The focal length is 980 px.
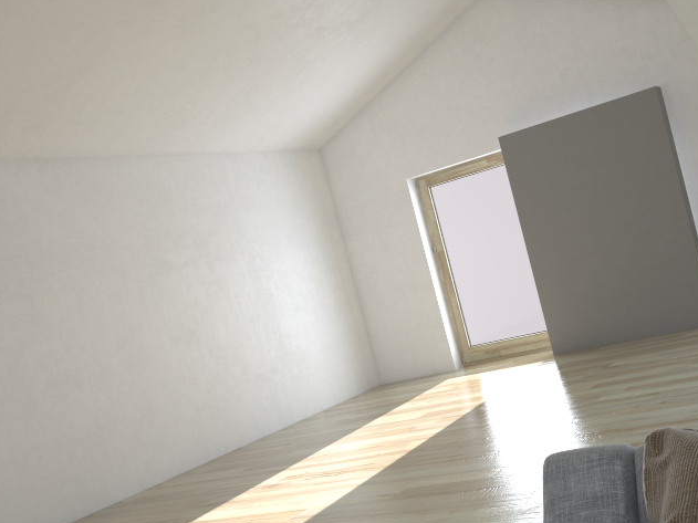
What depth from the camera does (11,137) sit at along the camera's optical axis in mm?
7401

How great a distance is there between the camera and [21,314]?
7402 millimetres

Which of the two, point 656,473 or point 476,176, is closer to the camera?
point 656,473

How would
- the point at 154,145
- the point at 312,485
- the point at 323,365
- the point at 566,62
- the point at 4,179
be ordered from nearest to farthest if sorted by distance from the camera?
1. the point at 312,485
2. the point at 4,179
3. the point at 154,145
4. the point at 566,62
5. the point at 323,365

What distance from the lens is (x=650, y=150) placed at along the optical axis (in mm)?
8970

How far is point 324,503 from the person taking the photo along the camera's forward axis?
18.5 ft

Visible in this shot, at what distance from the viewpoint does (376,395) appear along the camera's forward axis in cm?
1027

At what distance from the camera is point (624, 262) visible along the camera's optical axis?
30.2 ft

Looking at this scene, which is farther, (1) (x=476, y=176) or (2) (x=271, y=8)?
(1) (x=476, y=176)

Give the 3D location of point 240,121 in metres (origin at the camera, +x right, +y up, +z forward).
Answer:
(-1.02, 1.32, 9.38)

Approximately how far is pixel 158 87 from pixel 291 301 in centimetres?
297

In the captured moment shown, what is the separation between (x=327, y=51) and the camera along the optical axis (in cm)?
913

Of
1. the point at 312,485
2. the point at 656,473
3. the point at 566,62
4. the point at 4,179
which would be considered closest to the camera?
the point at 656,473

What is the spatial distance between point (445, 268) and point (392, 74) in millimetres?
2158

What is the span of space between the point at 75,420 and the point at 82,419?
65 millimetres

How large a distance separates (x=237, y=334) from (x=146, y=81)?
2661 millimetres

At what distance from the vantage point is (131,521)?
22.0 ft

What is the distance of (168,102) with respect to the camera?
828 cm

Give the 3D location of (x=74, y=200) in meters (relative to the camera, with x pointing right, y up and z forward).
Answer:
(-2.22, 0.49, 8.09)

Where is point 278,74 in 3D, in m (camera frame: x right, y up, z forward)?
(-0.63, 1.68, 8.98)

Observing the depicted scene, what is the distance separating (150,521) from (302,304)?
408 centimetres

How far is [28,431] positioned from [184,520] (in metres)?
1.64
